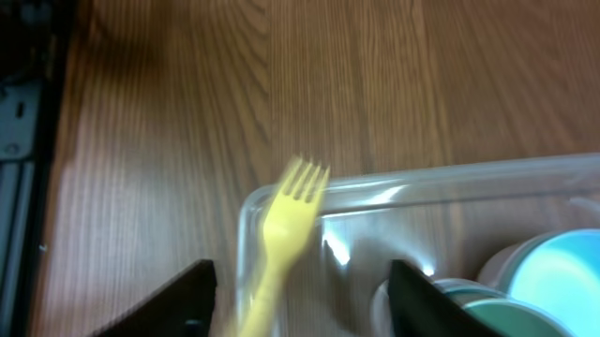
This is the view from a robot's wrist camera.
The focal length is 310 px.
How far should the hand move laterally to line up with the container @ [436, 216], in mm? A rough figure will do. Reply in plain English.
=> The left/right gap between the gripper fingers and the container @ [436, 216] measures 119 mm to the right.
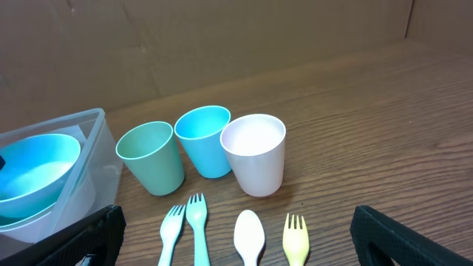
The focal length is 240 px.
How far should the hand move laterally to line up with the blue bowl @ [40, 157], in mm? A rough figure will do. Reply in plain English.
=> The left/right gap between the gripper fingers and the blue bowl @ [40, 157] measures 288 mm to the left.
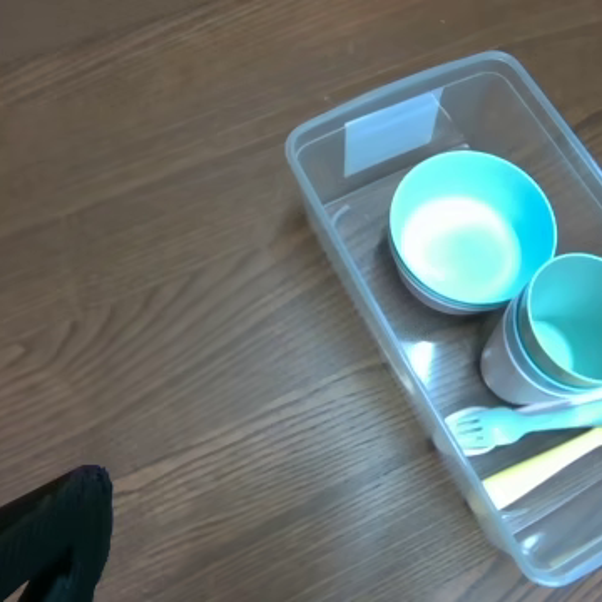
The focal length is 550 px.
How far should the hand move laterally to line up with the container @ [465, 106], in mm? A rough figure will do. Reply in plain English.
=> The left/right gap between the gripper fingers and the container @ [465, 106] measures 67 mm to the right.
